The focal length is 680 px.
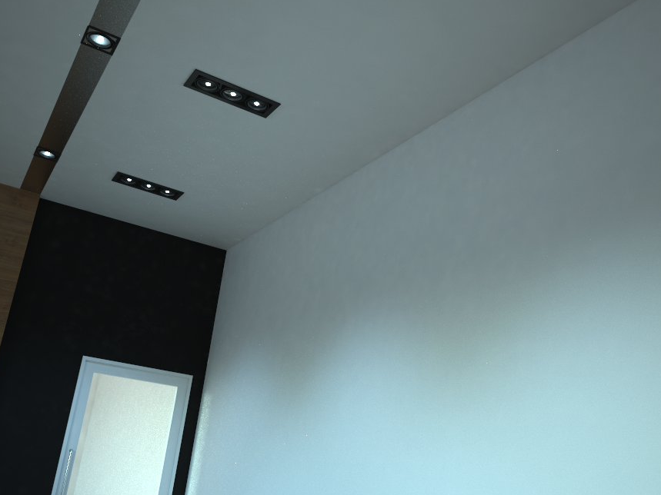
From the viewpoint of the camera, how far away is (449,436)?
153 inches

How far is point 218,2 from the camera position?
158 inches

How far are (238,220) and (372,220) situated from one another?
2.33m

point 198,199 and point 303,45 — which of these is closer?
point 303,45

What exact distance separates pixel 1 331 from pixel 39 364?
1.63ft

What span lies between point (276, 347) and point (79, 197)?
271 centimetres

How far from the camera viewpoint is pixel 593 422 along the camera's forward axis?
307cm

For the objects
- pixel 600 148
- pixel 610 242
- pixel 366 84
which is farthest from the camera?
pixel 366 84

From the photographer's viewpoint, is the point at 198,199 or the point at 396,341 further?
the point at 198,199

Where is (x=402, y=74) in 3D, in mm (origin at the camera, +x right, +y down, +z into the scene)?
(465, -1117, 4447)

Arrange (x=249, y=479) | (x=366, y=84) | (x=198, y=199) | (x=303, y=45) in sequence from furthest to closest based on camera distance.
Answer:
(x=198, y=199)
(x=249, y=479)
(x=366, y=84)
(x=303, y=45)

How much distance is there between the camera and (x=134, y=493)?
7096 mm

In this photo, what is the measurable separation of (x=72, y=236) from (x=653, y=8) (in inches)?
236

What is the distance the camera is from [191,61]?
461 centimetres

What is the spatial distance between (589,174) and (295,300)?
10.8 feet

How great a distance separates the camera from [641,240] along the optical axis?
123 inches

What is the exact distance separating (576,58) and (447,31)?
0.75 meters

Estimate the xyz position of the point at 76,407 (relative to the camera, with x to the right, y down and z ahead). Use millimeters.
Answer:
(-2597, 1644, 7000)

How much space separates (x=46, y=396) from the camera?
22.6ft

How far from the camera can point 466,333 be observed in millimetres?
4020

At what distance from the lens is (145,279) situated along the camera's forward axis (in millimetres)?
7678

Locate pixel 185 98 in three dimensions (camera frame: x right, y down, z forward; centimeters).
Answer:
(-105, -109, 505)

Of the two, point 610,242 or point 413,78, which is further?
point 413,78
